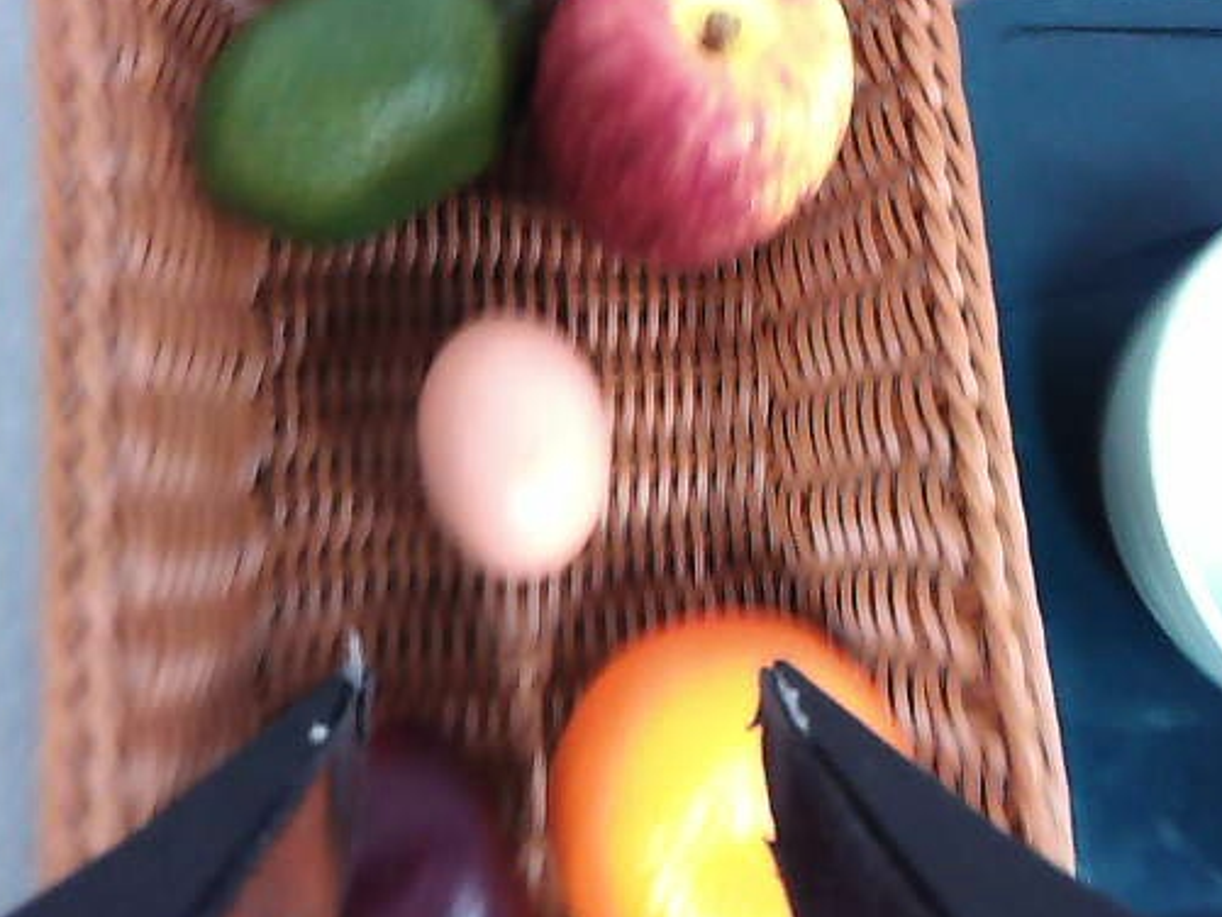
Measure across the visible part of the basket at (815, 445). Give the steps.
Physical span: about 19.7 cm
Edge pixels: (46, 433), (1005, 425)
Apparent span = sqrt((1005 - 46)^2 + (433 - 425)^2) = 959 px
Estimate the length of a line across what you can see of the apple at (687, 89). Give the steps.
Physical span: about 6.6 cm
Edge pixels: (550, 27), (832, 155)
Apparent span = sqrt((832 - 550)^2 + (155 - 27)^2) = 310 px
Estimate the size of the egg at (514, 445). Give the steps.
Physical span: about 6.0 cm
Edge pixels: (514, 315), (514, 579)
Apparent span = 579 - 315 = 264 px
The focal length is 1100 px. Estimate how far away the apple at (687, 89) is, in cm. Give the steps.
Depth = focal length * physical span / apparent span = 1100 * 6.6 / 310 = 23.4 cm
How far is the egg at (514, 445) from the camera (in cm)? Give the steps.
Depth = focal length * physical span / apparent span = 1100 * 6.0 / 264 = 25.0 cm
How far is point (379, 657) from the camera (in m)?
0.265
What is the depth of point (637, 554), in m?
0.279
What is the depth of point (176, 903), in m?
0.080
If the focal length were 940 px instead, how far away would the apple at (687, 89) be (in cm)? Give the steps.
Depth = focal length * physical span / apparent span = 940 * 6.6 / 310 = 20.0 cm
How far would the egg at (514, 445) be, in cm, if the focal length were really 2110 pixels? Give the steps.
Depth = focal length * physical span / apparent span = 2110 * 6.0 / 264 = 48.0 cm
